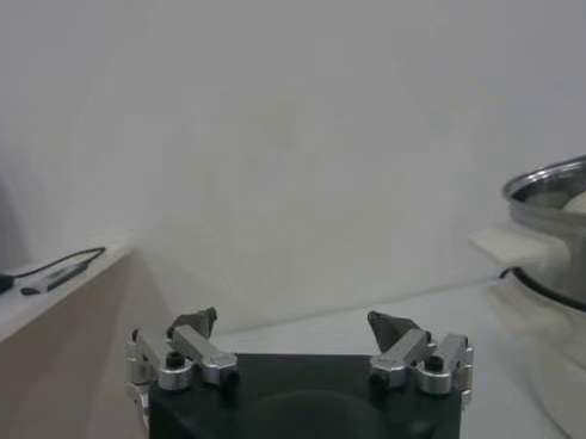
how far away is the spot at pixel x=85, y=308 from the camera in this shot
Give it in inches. 28 in
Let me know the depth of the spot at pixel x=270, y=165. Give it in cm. 66 cm
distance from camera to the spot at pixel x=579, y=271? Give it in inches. 11 in
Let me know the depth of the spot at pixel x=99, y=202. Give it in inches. 27 in
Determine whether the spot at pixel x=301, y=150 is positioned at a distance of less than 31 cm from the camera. no
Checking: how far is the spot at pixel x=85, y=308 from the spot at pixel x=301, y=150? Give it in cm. 50 cm
